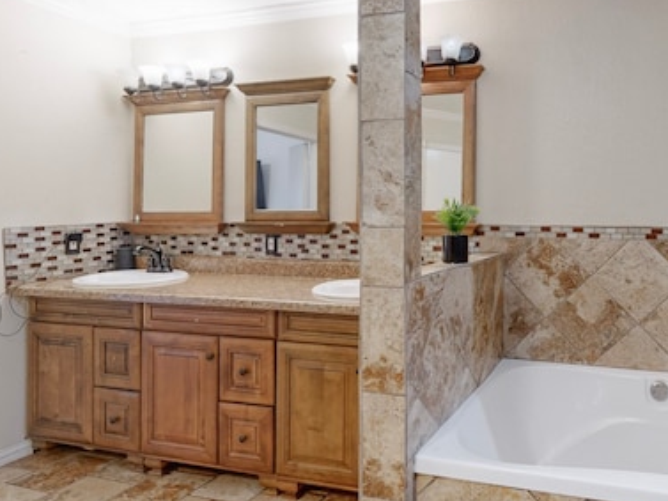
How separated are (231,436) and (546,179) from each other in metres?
1.91

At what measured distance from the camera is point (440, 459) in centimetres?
168

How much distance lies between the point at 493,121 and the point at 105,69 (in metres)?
2.36

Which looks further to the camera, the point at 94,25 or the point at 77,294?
the point at 94,25

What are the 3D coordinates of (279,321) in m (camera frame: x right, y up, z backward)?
(-0.23, -0.31, -2.63)

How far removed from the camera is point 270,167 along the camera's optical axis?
3357 mm

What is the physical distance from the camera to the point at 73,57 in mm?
3420

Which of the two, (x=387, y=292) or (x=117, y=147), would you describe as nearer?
(x=387, y=292)

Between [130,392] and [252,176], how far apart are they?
1290mm

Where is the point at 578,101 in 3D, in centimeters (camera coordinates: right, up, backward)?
(118, 72, -259)

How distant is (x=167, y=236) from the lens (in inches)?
146

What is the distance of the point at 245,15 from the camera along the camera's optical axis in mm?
3347

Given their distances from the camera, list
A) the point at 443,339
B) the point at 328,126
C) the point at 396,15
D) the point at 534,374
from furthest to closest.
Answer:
the point at 328,126
the point at 534,374
the point at 443,339
the point at 396,15

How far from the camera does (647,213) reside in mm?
2485

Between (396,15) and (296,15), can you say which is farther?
(296,15)

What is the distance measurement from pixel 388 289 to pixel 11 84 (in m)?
2.51

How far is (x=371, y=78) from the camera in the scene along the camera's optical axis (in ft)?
5.29

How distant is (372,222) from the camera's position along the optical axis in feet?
5.36

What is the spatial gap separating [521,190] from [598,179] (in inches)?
14.3

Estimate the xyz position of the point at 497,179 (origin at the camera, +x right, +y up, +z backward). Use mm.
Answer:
(825, 358, -2787)

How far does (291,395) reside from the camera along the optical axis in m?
2.62

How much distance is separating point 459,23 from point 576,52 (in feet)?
2.01

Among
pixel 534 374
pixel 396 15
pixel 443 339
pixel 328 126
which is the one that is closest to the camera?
pixel 396 15
